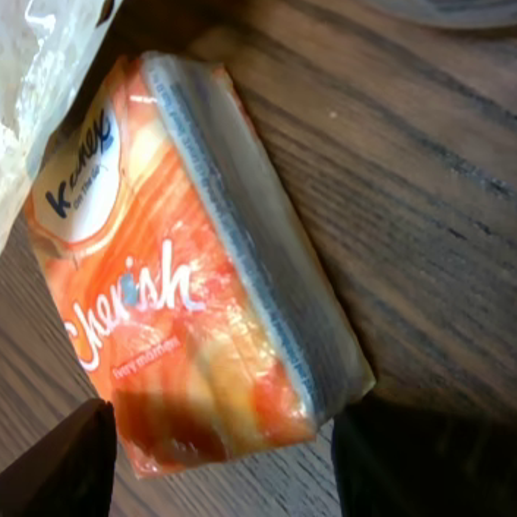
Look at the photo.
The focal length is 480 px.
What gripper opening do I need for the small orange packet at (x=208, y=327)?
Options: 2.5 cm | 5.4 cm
5.4 cm
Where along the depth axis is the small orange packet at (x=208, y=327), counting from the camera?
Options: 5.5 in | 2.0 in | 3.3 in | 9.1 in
3.3 in
